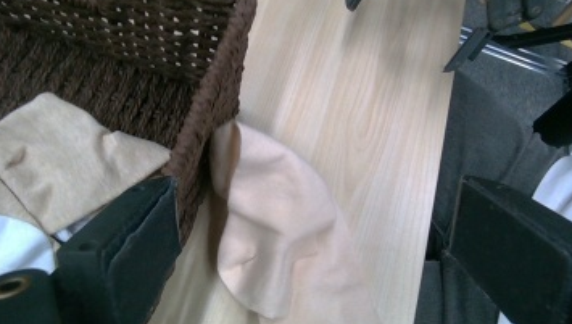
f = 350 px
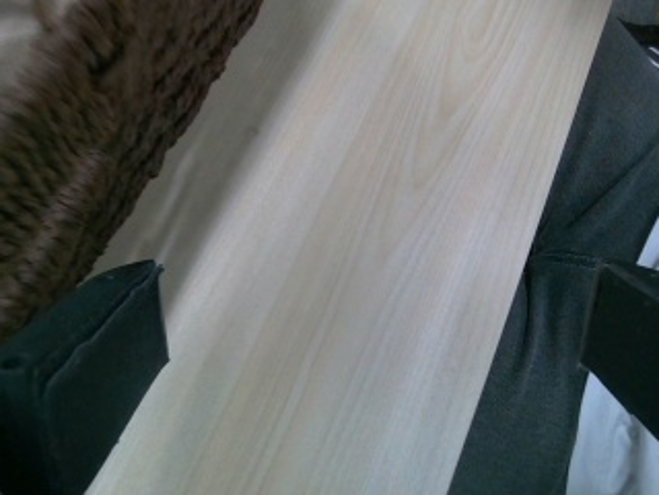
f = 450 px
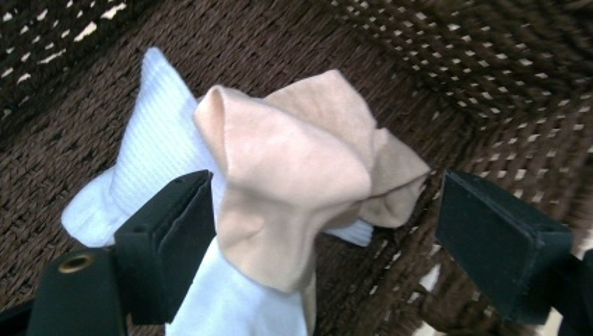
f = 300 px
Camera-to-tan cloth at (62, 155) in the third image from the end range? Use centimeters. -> 21.3 cm
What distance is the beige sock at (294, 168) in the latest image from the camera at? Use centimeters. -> 16.0 cm
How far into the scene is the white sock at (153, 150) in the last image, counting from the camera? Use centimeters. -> 16.5 cm
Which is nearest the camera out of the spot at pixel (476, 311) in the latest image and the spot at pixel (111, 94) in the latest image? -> the spot at pixel (476, 311) in the latest image
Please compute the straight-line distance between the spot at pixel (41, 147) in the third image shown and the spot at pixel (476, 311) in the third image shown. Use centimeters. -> 24.8 cm
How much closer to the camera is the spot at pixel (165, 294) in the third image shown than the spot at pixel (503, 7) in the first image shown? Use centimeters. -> 18.3 cm
